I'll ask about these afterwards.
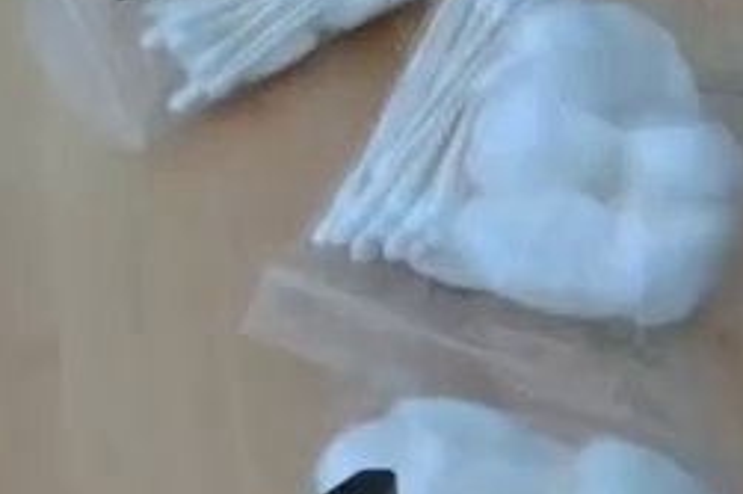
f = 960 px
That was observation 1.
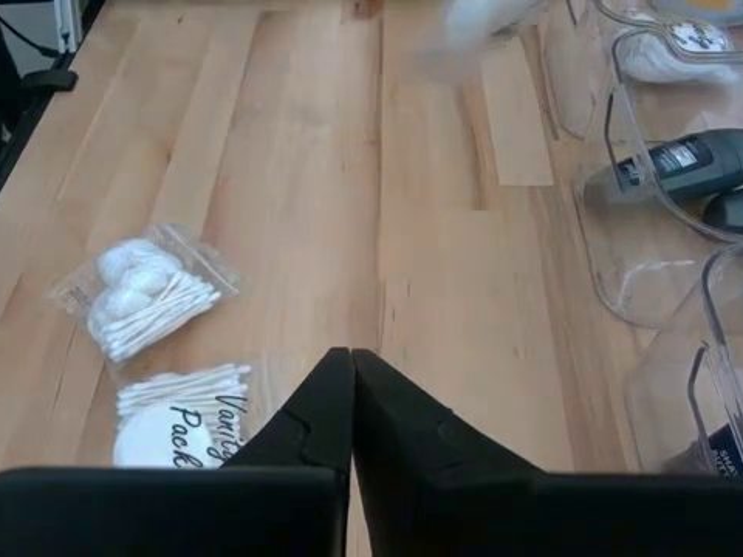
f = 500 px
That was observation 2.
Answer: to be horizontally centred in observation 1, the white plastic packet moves left.
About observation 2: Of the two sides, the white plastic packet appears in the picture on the left.
